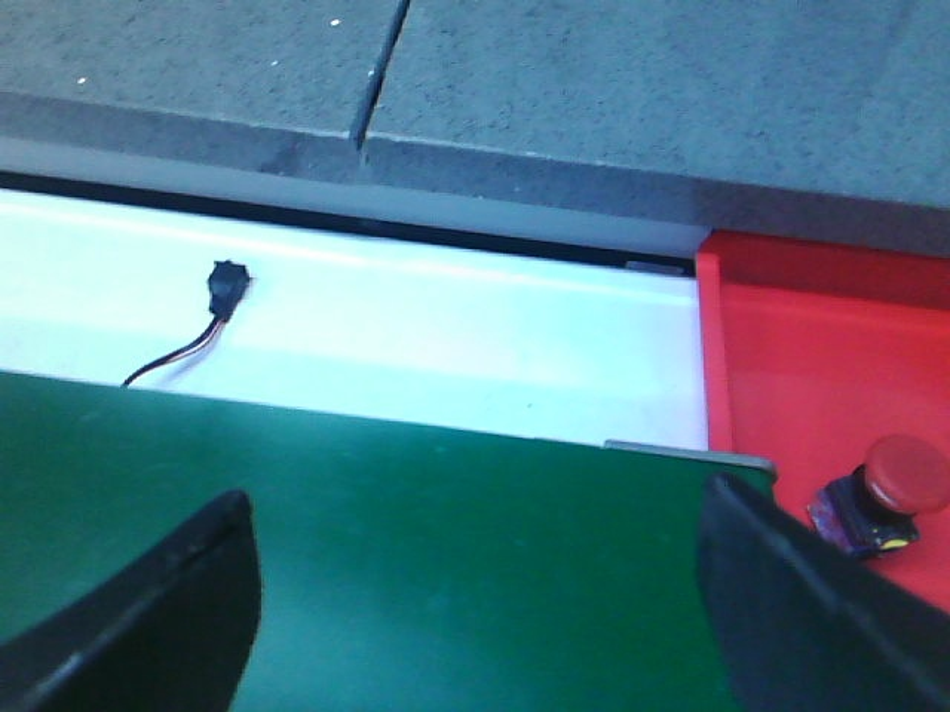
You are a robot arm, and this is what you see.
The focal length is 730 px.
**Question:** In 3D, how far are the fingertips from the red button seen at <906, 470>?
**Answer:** The gap between the jaw tips and the red button seen at <906, 470> is about 0.284 m.

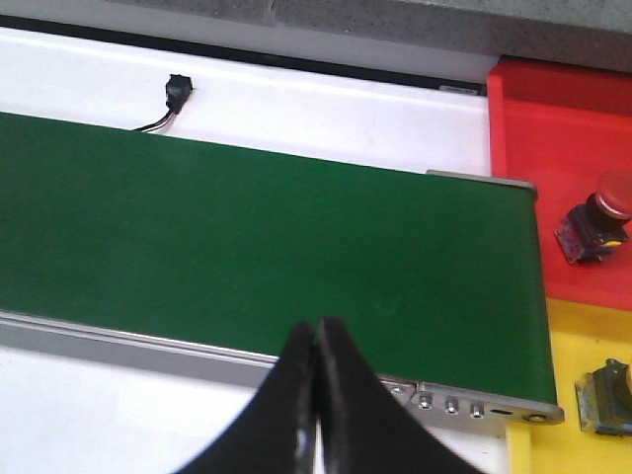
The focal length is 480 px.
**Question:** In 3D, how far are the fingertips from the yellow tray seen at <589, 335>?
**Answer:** The gap between the jaw tips and the yellow tray seen at <589, 335> is about 0.311 m.

